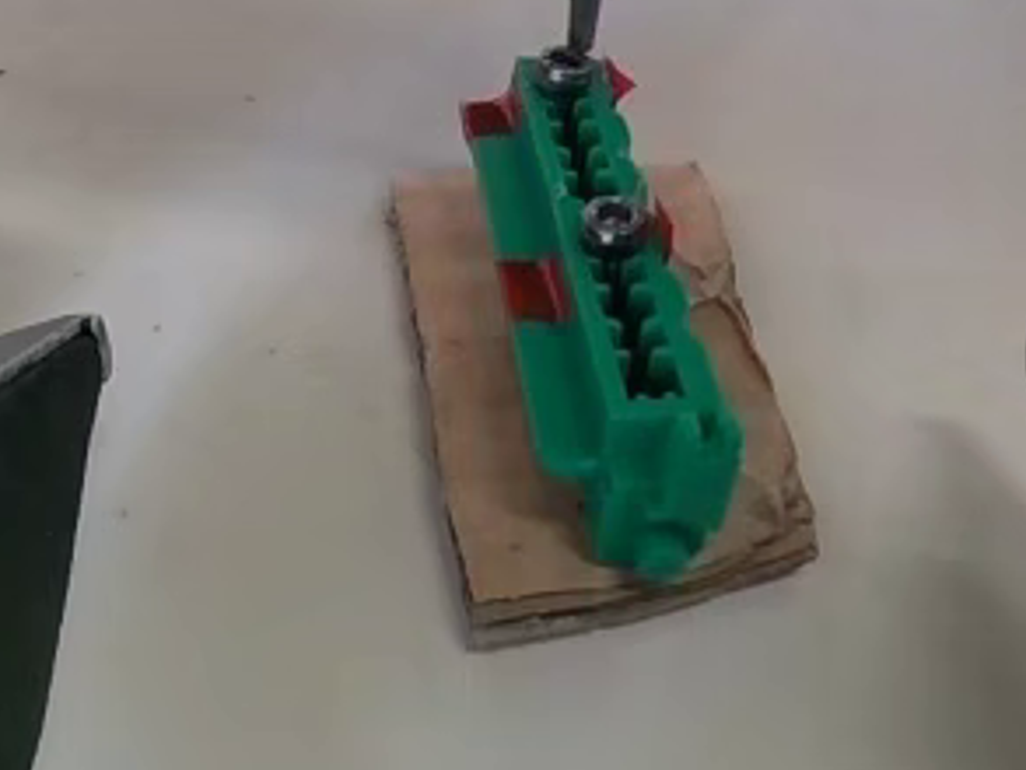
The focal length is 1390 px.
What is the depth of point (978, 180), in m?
0.138
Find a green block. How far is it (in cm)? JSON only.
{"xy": [632, 421], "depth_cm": 9.3}
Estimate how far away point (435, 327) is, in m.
0.115
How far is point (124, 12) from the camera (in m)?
0.157
